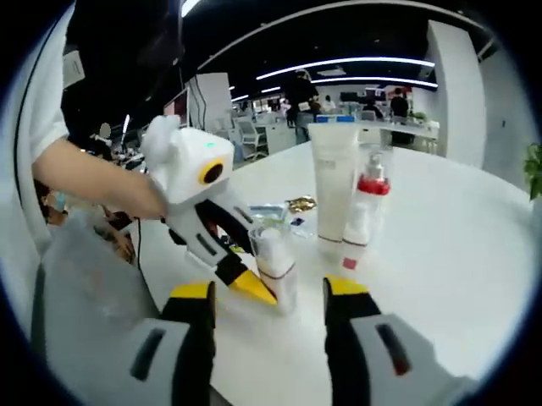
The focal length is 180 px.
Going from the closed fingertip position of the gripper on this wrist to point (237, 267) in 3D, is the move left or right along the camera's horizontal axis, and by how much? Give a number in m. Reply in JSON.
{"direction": "left", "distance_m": 0.040}

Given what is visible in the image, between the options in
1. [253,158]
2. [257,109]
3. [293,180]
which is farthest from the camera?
[257,109]

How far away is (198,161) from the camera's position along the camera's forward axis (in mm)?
127

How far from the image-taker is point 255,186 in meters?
0.53

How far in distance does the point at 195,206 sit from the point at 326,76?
5691 millimetres

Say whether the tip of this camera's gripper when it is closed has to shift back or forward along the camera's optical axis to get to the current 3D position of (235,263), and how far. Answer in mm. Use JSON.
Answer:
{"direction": "forward", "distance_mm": 24}

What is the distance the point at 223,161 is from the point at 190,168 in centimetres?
2.9

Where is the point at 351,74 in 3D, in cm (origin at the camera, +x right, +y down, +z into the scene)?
(235.0, -367.3, 374.8)

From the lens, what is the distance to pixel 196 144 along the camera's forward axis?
129mm

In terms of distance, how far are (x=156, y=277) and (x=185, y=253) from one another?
0.254 ft

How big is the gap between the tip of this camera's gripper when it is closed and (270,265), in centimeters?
1.4

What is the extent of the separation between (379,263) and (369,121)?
3357 millimetres

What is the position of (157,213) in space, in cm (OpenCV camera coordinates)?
(-11.3, 1.2, 15.4)

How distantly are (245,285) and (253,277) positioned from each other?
11mm

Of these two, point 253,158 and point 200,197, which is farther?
point 253,158

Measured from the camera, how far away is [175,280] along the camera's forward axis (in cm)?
24.0

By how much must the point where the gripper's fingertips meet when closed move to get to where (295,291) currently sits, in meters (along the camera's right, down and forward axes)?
(0.014, 0.034, 0.033)

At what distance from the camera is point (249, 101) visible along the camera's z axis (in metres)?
4.50

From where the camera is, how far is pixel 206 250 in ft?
0.48

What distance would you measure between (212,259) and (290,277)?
0.07 m

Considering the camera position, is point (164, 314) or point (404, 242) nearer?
point (164, 314)

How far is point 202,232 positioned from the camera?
156mm

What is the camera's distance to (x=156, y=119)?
0.364 ft

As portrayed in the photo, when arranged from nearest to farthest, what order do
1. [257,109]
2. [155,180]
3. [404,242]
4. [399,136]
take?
[155,180] → [404,242] → [399,136] → [257,109]

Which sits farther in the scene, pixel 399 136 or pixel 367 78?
pixel 367 78

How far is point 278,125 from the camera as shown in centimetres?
275.6

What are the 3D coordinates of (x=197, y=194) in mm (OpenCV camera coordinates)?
(-65, -7, 152)
